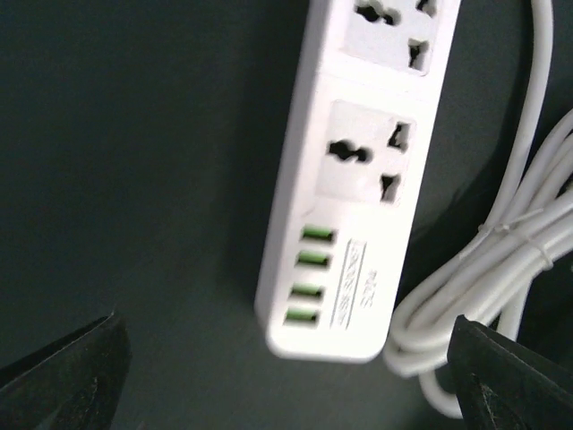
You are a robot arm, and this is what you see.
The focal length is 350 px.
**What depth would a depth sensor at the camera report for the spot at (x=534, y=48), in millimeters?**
The camera is 165 millimeters from the spot at (x=534, y=48).

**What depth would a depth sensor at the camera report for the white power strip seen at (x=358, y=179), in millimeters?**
The camera is 126 millimeters from the white power strip seen at (x=358, y=179).

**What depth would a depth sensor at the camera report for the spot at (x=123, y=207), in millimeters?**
The camera is 138 millimeters from the spot at (x=123, y=207).

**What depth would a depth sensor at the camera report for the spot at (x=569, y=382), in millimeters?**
The camera is 62 millimeters from the spot at (x=569, y=382).

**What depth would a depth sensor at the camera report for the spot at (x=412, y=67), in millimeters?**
The camera is 129 millimeters from the spot at (x=412, y=67).

